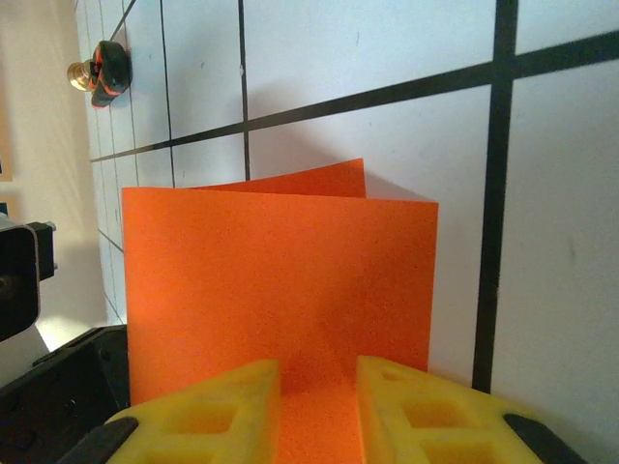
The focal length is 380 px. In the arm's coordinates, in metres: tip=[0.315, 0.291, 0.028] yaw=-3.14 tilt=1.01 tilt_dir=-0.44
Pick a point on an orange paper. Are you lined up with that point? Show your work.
Orange paper: at (308, 279)
Going straight down, the gripper lands at: (319, 376)
Offset right in the image ≈ -0.003 m
Offset up in the image ≈ 0.024 m
Image right, in the arm's axes = (cos(yaw), sin(yaw)) = (cos(-3.14), sin(-3.14)) = (-1.000, -0.002)
Image up, in the arm's axes = (-sin(yaw), cos(yaw)) = (0.002, -1.000)
Move = offset right × image right + offset up × image up = -0.003 × (-1.000, -0.002) + 0.024 × (0.002, -1.000) = (0.003, -0.024) m
New position = tip + move = (0.315, 0.291) + (0.003, -0.024) = (0.318, 0.267) m
Length of the move = √(0.003² + (-0.024)²) = 0.024 m
Lined up (within 0.02 m)? 0.024 ≥ 0.02, so no
